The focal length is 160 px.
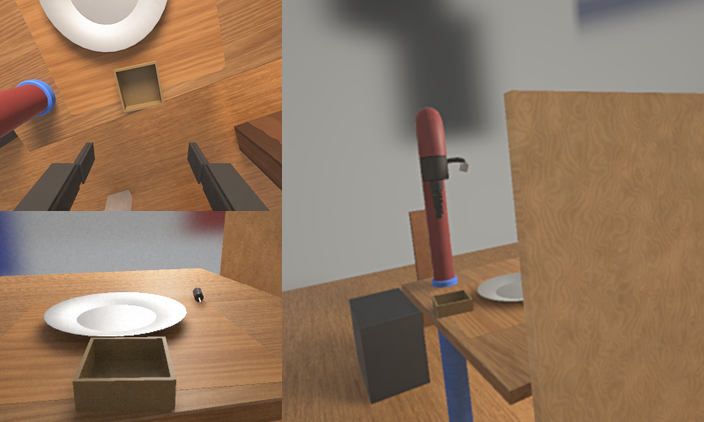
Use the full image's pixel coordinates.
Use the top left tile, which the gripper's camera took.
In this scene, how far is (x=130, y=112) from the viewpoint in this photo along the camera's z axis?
1.338ft

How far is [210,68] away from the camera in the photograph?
0.37 metres

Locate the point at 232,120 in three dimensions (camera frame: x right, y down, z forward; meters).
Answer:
(0.809, 0.138, 1.399)

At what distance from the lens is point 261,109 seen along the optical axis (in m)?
1.36

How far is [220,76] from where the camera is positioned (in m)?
0.38

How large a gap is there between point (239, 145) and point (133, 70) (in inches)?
57.73

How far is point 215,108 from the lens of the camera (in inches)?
53.70

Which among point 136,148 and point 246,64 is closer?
point 246,64

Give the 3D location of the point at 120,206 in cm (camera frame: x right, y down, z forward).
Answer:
(-19.2, 95.0, 148.0)

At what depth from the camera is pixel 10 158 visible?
5.067 ft

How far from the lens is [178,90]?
38.9cm

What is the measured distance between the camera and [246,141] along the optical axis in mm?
1264

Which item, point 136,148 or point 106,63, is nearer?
point 106,63

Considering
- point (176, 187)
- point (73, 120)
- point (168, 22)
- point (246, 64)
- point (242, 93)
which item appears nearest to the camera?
point (168, 22)

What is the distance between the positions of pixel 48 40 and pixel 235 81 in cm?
135.6

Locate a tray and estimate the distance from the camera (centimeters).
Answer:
[139,86], 38.4 centimeters

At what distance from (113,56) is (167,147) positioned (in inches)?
50.17

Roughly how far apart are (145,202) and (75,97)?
5.540ft
